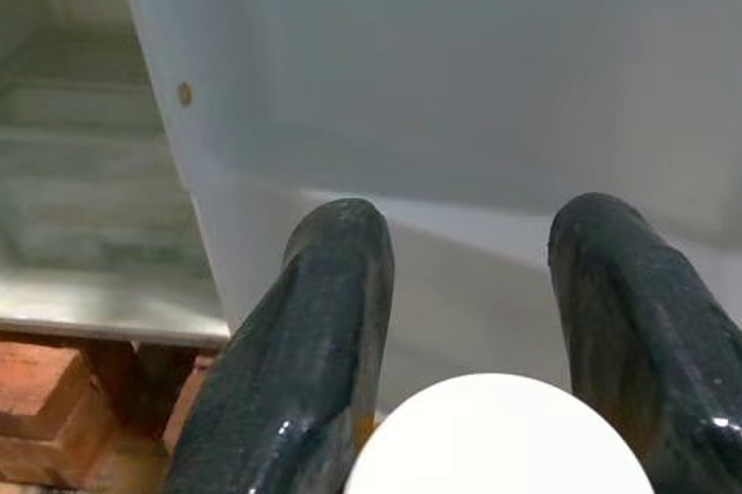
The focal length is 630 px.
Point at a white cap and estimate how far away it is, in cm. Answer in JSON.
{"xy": [491, 469], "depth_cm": 5.8}
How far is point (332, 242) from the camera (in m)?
0.079
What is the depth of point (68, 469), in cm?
81.5
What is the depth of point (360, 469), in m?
0.059
